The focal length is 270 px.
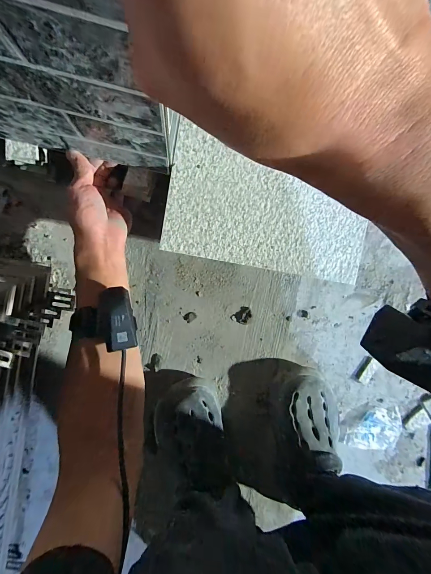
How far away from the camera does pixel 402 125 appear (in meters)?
0.077

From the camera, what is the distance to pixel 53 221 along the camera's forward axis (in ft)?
1.479

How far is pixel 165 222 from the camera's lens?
0.365 metres

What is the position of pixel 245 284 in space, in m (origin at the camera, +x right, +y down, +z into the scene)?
(0.054, -0.004, 0.492)

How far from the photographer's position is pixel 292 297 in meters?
0.504

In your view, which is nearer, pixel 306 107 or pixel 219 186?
pixel 306 107

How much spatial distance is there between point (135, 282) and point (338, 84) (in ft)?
1.435

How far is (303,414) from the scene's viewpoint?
18.43 inches

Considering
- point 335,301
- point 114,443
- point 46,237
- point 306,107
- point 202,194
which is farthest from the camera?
point 335,301

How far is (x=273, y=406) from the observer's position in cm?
49.6

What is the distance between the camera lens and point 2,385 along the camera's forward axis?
33.7cm

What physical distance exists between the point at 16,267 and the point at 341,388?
0.592 metres

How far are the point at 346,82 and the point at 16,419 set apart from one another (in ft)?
1.767

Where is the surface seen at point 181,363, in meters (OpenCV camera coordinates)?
(-0.062, 0.139, 0.490)

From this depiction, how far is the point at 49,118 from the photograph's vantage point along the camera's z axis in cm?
28.5

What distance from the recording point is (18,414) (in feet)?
1.347

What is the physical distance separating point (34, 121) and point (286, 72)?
0.336 m

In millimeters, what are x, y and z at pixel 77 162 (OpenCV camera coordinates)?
(-182, -165, 358)

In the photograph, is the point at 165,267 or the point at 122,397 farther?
the point at 165,267

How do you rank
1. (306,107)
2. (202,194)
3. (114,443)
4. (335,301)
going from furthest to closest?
(335,301) → (202,194) → (114,443) → (306,107)

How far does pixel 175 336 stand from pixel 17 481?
0.343m

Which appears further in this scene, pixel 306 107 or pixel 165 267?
pixel 165 267

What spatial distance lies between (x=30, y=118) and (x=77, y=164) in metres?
0.071
